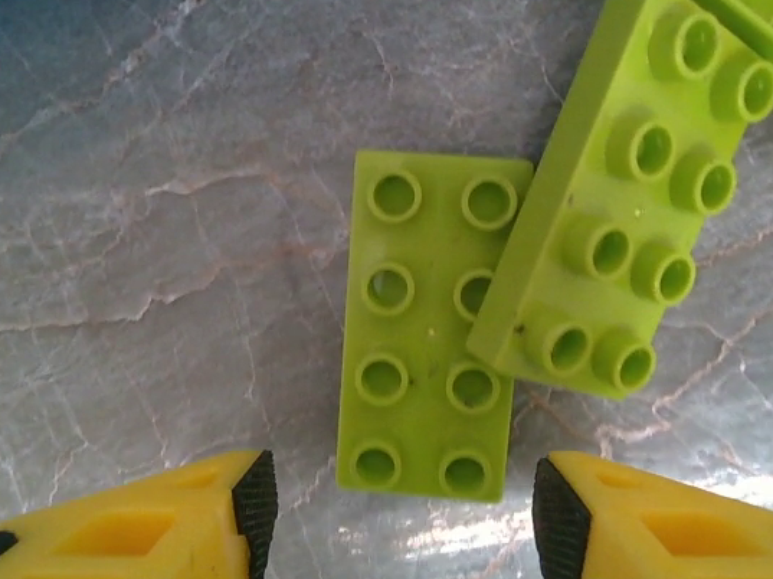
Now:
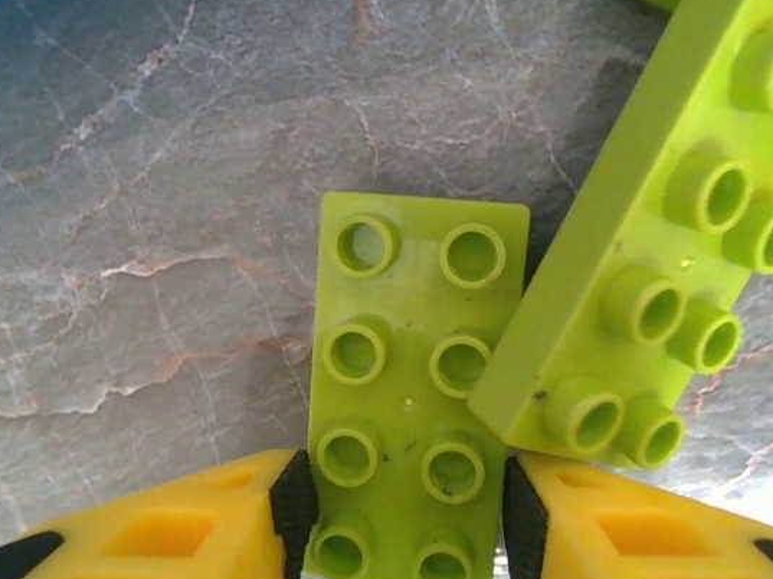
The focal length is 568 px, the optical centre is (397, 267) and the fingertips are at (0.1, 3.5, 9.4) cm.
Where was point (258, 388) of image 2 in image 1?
[287, 292]
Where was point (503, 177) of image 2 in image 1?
[502, 98]
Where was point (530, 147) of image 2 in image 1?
[526, 71]
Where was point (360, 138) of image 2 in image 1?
[377, 66]
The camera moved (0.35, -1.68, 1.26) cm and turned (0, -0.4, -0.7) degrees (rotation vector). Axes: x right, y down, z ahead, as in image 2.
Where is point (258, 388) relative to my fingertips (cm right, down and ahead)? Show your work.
Match in image 1: (287, 292)
Lens distortion: small
With the camera's turn undone = (287, 292) rotated by (0, 0.4, 0.7) degrees = (291, 291)
Disparity in y = 291 - 388 = -97 px
Pixels from centre = 291 - 267 = 24 px
Depth = (focal length * move down - pixels from centre * move ahead) / disparity = (568 * (-1.68) - 24 * 1.26) / (-97) = (-954.24 - 30.24) / (-97) = -984.48 / (-97) = 10.1 cm
Right of the camera = (x - centre x) * depth / focal length = (258 - 397) * 10.1 / 568 = -2.5 cm
Down from the camera = (y - centre y) * depth / focal length = (388 - 267) * 10.1 / 568 = 2.2 cm
Offset = (right, down, depth) - fingertips = (-2.5, 2.2, 10.1) - (0.1, 3.5, 9.4) = (-2.6, -1.3, 0.7) cm
If I closed now, would that point be between the fingertips? maybe
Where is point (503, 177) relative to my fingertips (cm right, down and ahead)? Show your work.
Match in image 1: (502, 98)
Lens distortion: small
With the camera's turn undone = (502, 98) rotated by (0, 0.4, 0.7) degrees = (508, 99)
Disparity in y = 99 - 177 = -78 px
Pixels from centre = 99 - 267 = -168 px
Depth = (focal length * move down - pixels from centre * move ahead) / disparity = (568 * (-1.68) - (-168) * 1.26) / (-78) = (-954.24 - (-211.68)) / (-78) = -742.56 / (-78) = 9.5 cm
Right of the camera = (x - centre x) * depth / focal length = (503 - 397) * 9.5 / 568 = 1.8 cm
Down from the camera = (y - centre y) * depth / focal length = (177 - 267) * 9.5 / 568 = -1.5 cm
Offset = (right, down, depth) - fingertips = (1.8, -1.5, 9.5) - (0.1, 3.5, 9.4) = (1.7, -5.0, 0.1) cm
If I closed now, would that point be between the fingertips? no
